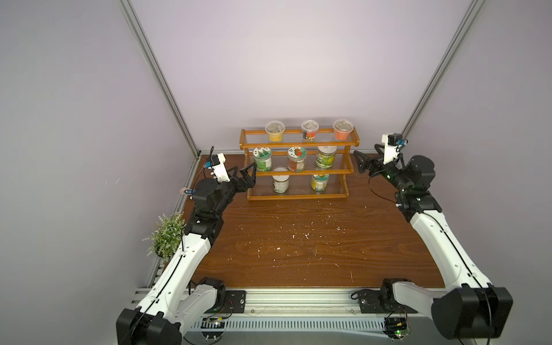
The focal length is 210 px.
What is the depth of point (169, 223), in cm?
75.5
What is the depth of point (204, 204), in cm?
53.6
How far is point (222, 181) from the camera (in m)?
0.668
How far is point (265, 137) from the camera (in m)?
0.859
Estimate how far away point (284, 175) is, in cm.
98.0
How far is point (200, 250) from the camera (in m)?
0.499
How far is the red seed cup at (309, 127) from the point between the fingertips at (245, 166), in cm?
30.5
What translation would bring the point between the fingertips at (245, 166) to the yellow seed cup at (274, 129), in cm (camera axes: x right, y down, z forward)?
9.8, -15.0, 10.5
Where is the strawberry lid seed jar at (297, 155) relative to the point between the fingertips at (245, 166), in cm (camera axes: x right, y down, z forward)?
19.0, -4.9, 15.5
